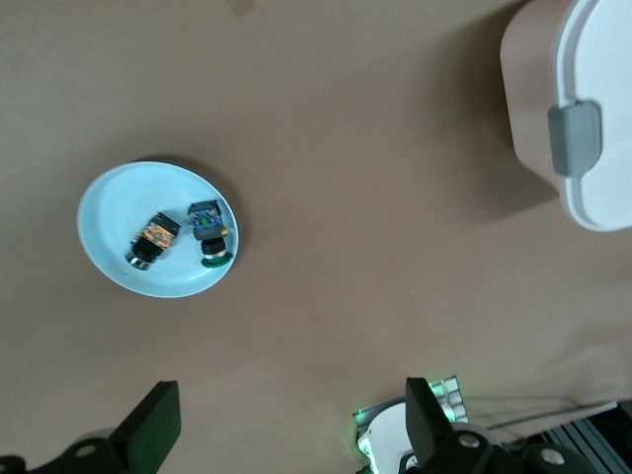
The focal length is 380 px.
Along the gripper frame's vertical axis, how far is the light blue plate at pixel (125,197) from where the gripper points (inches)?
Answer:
Go 3.5 inches up.
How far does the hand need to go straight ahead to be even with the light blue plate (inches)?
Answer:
The light blue plate: 11.9 inches.
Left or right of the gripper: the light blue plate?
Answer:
Left, no doubt.
